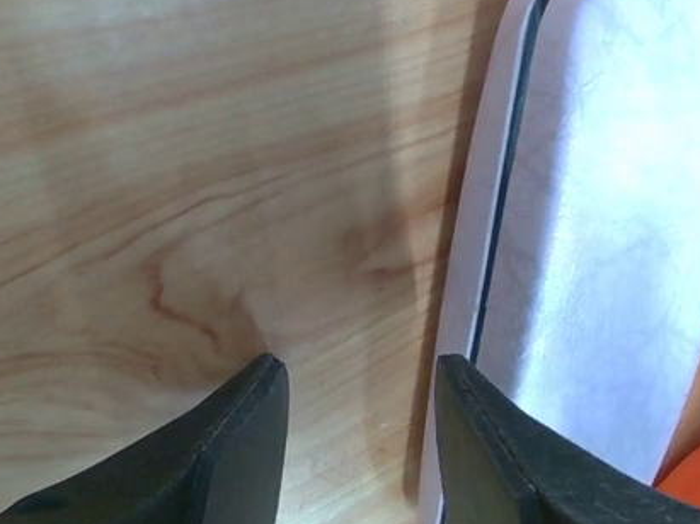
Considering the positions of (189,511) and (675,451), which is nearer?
(189,511)

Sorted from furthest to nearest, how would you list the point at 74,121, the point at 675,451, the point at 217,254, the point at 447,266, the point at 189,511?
the point at 675,451
the point at 447,266
the point at 217,254
the point at 74,121
the point at 189,511

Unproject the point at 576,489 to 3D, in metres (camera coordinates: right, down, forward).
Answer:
(0.024, 0.024, 0.078)

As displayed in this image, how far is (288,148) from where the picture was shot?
135 mm

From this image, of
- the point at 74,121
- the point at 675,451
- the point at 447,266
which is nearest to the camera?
the point at 74,121

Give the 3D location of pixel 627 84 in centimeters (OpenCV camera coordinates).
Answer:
(4.9, -3.1, 13.0)

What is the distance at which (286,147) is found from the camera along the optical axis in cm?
13.4

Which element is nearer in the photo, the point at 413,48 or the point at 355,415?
the point at 413,48

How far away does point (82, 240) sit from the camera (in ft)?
0.397

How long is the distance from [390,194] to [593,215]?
0.131ft

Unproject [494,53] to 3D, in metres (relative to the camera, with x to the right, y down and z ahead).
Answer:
(0.027, -0.039, 0.139)

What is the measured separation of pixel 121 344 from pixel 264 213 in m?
0.035

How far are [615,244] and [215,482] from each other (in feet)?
0.306

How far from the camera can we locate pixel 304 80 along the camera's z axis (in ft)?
0.430

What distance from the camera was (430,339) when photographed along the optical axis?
0.574ft

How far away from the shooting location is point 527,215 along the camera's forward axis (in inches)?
5.46

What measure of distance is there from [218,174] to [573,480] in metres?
0.079

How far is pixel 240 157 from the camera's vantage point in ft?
0.428

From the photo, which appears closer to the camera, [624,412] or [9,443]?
[9,443]

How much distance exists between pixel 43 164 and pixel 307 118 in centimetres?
4.6

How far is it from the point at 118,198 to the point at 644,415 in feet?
0.429

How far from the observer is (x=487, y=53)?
0.495 ft

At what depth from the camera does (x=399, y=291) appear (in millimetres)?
164
